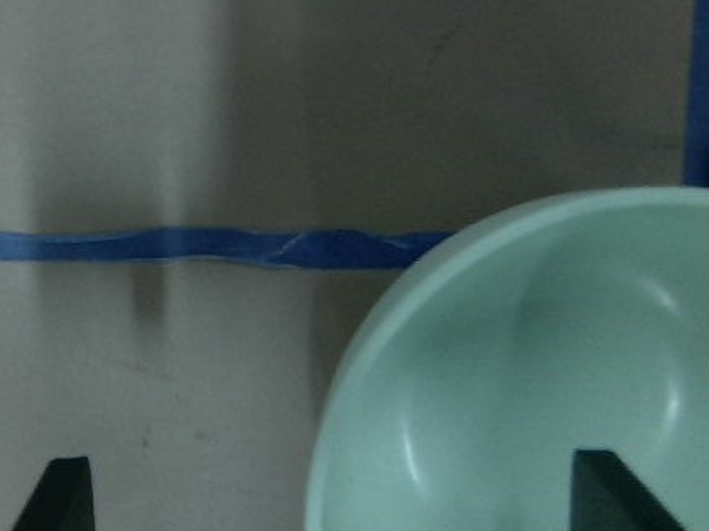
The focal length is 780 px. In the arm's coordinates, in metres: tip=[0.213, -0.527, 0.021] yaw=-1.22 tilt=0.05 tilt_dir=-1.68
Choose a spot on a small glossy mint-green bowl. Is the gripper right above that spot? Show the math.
Small glossy mint-green bowl: at (623, 321)
Spot straight below the gripper: (308, 392)
Offset right in the image: about 0.077 m
Offset up in the image: about 0.020 m
Image right, in the arm's axes = (cos(yaw), sin(yaw)) = (cos(-1.22), sin(-1.22)) = (0.344, -0.939)
Image up, in the arm's axes = (-sin(yaw), cos(yaw)) = (0.939, 0.344)
Move = offset right * image right + offset up * image up = 0.077 * (0.344, -0.939) + 0.020 * (0.939, 0.344) = (0.045, -0.065) m
Goal = tip + move = (0.213, -0.527) + (0.045, -0.065) = (0.258, -0.592) m
Length of the move = sqrt(0.045^2 + (-0.065)^2) = 0.079 m
Lined up (within 0.02 m)? 0.079 >= 0.02, so no
